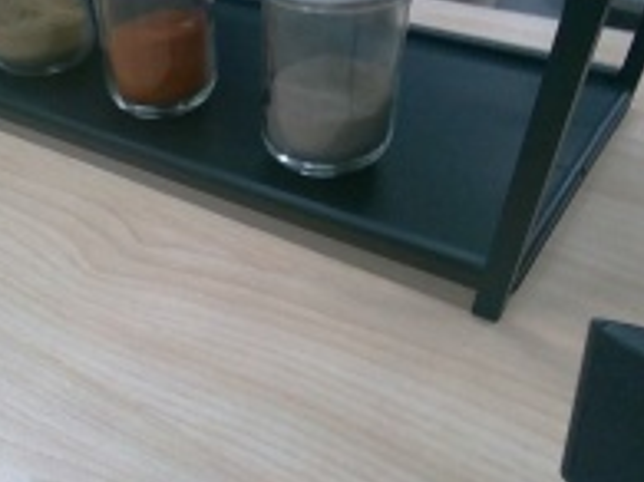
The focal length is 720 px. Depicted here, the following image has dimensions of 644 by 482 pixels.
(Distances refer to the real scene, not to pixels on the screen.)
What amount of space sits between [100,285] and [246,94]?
16.6 centimetres

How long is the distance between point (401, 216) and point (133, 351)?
13.3 centimetres

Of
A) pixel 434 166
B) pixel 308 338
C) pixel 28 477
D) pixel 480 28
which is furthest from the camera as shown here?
pixel 480 28

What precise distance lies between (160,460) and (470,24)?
423mm

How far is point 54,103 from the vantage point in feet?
1.33

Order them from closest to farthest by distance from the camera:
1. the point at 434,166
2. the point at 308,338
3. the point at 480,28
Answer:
the point at 308,338 → the point at 434,166 → the point at 480,28

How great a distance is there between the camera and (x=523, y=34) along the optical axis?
21.23 inches

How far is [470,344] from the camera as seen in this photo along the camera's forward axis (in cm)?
28.7

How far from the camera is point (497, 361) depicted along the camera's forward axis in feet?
0.92

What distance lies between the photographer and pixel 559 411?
263 millimetres

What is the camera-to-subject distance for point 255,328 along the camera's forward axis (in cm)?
28.6

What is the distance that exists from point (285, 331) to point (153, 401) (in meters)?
0.06

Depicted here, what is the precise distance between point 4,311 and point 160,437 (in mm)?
99

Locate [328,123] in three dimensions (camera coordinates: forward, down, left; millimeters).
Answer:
(330, -51, -1)

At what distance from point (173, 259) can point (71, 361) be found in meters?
0.07

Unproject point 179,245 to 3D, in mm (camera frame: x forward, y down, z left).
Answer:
(326, 2, 65)

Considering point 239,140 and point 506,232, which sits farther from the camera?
point 239,140

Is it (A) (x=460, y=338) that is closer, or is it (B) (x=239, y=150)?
(A) (x=460, y=338)

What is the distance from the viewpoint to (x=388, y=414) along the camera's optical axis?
25.6 cm

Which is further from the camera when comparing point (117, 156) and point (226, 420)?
point (117, 156)

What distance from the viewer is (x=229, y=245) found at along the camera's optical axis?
0.33 meters

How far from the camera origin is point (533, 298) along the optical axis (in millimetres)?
312

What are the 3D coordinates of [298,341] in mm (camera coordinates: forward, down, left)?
(282, 39, 10)
